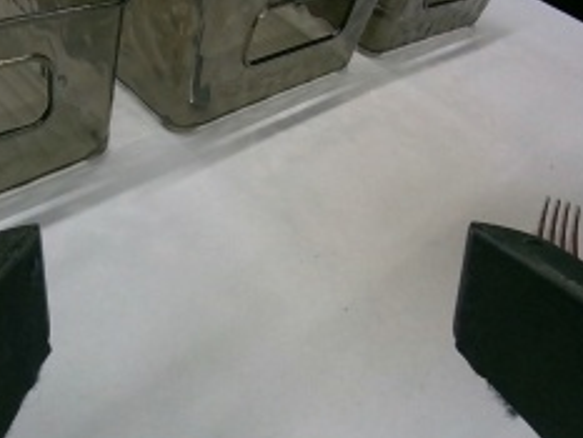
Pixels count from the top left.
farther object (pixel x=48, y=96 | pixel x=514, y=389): Pixel x=48, y=96.
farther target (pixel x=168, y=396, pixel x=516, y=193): Pixel x=516, y=193.
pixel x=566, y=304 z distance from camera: 0.081 m.
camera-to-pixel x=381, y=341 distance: 0.221 m.
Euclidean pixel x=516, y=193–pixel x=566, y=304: 0.257 m.
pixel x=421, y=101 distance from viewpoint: 0.363 m.
